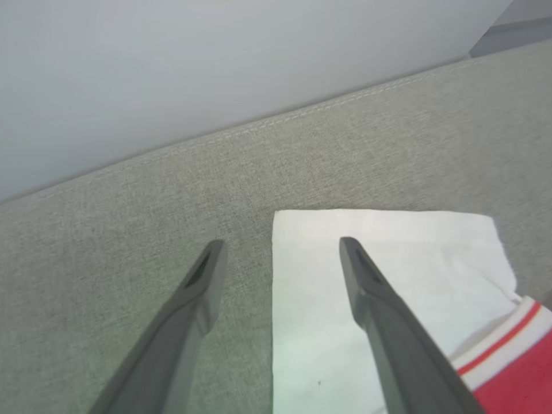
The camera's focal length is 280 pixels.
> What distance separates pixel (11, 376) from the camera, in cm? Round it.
It's roughly 14 cm from the lens.
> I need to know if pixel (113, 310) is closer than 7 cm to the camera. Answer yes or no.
No.
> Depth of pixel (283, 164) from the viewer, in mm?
That's 184 mm.
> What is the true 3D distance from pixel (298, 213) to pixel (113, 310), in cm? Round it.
Estimated: 11 cm.
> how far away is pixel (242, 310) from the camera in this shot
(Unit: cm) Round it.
About 15 cm from the camera.
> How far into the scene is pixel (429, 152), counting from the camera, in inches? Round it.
7 in, roughly.
